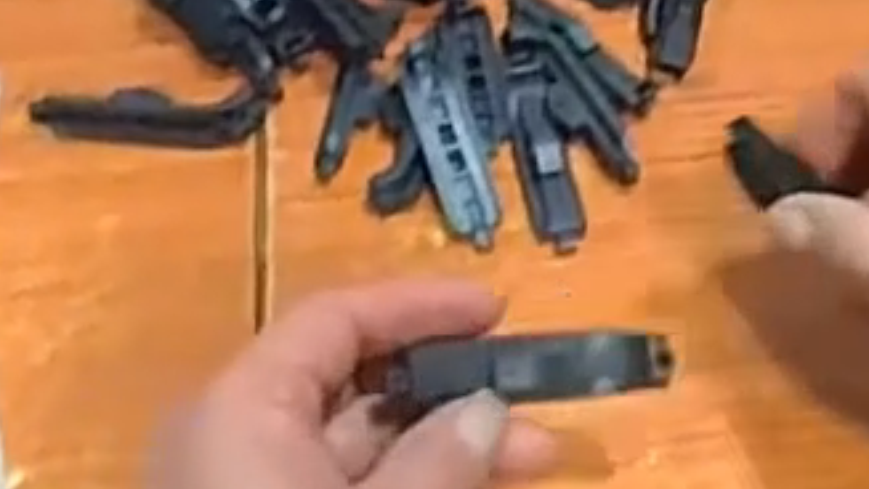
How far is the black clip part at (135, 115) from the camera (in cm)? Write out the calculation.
Opposite edges: (28, 116), (266, 119)
Physical size ≈ 8.2 cm
Size in pixels = √((266 − 28)² + (119 − 116)²) = 238 px
Focal length ≈ 1500 px
Distance from the camera = focal length × physical size ÷ size in pixels = 1500 × 8.2 ÷ 238 = 51.7 cm
